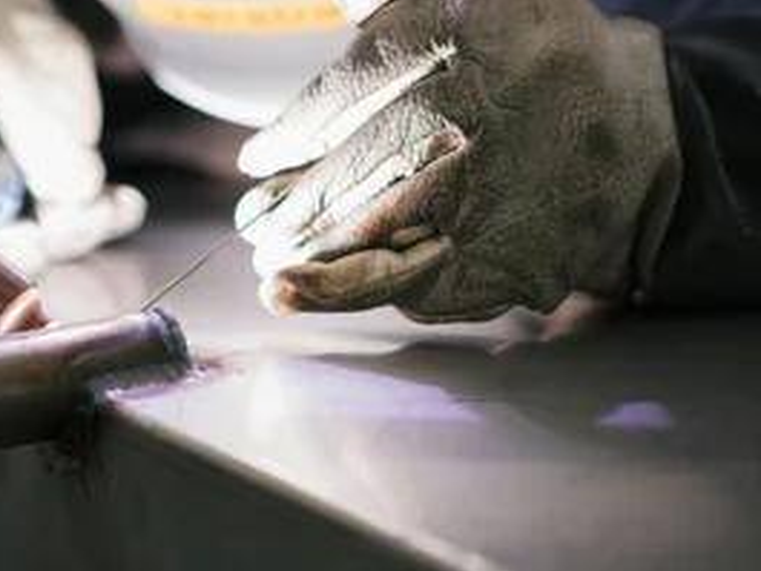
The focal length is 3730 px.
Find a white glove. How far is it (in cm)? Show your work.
Location: (466, 147)
Endpoints: (248, 193), (667, 101)
Apparent size = √((667 − 248)² + (193 − 101)²) = 429 px
Real size ≈ 13.5 cm
Depth = focal length × real size ÷ apparent size = 3730 × 13.5 ÷ 429 = 117.4 cm
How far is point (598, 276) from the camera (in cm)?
119.5
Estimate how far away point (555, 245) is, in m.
1.17
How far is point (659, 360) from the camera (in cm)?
116.5
